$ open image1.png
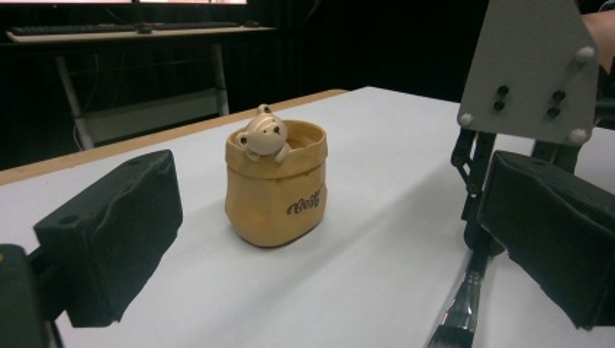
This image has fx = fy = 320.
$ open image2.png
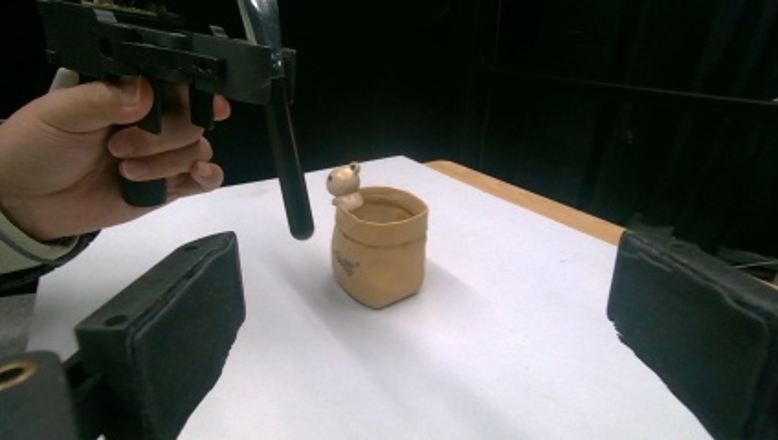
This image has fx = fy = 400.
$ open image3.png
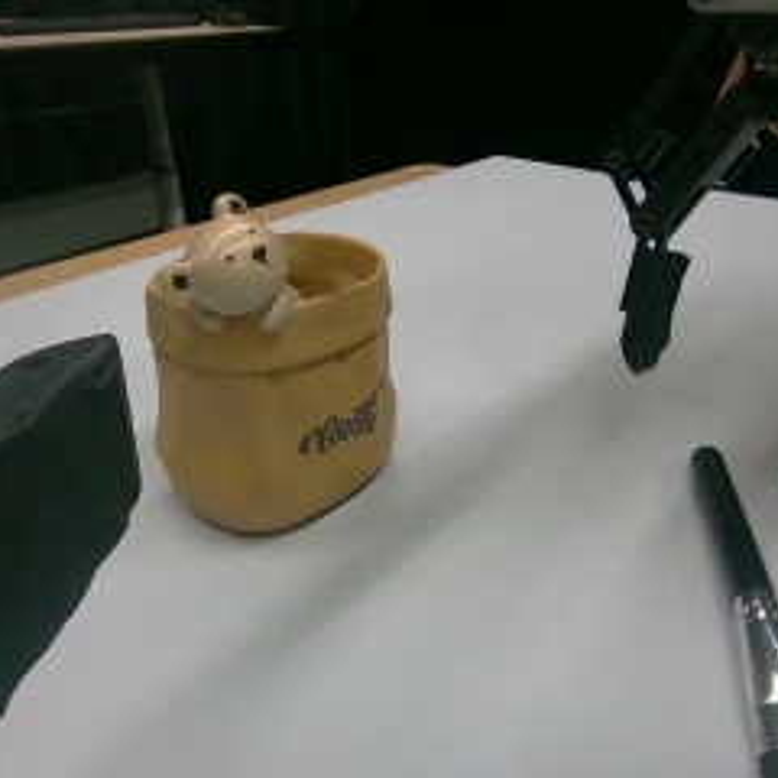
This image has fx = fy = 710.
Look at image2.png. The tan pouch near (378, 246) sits 0.296 metres from the camera.
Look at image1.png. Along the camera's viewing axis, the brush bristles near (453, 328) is 0.173 metres out.
